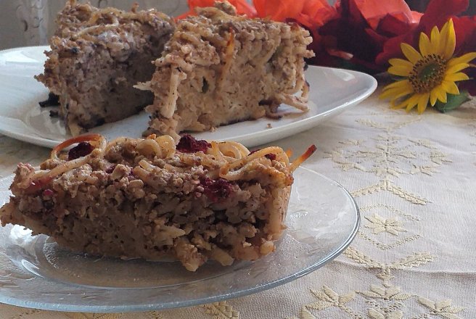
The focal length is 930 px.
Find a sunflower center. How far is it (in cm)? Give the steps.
Pixel: (427, 73)
Endpoints: (413, 90), (441, 56)
Size in pixels = sqrt((441 - 413)^2 + (90 - 56)^2) = 44 px
Real size ≈ 2.8 cm
Depth = focal length * real size / size in pixels = 930 * 2.8 / 44 = 59.2 cm
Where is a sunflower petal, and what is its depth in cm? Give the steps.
Pixel: (450, 40)
Endpoints: (448, 59), (451, 19)
Size in pixels = sqrt((451 - 448)^2 + (59 - 19)^2) = 40 px
Real size ≈ 2.6 cm
Depth = focal length * real size / size in pixels = 930 * 2.6 / 40 = 60.5 cm
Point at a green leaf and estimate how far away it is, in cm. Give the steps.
Pixel: (452, 101)
Endpoints: (436, 109), (468, 94)
Size in pixels = sqrt((468 - 436)^2 + (109 - 94)^2) = 35 px
Real size ≈ 2.3 cm
Depth = focal length * real size / size in pixels = 930 * 2.3 / 35 = 61.1 cm
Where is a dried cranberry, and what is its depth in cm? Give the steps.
Pixel: (191, 144)
Endpoints: (178, 143), (211, 146)
Size in pixels = sqrt((211 - 178)^2 + (146 - 143)^2) = 33 px
Real size ≈ 1.5 cm
Depth = focal length * real size / size in pixels = 930 * 1.5 / 33 = 42.3 cm
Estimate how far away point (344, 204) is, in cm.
41.9
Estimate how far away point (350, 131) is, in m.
0.568
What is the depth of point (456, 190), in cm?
48.2
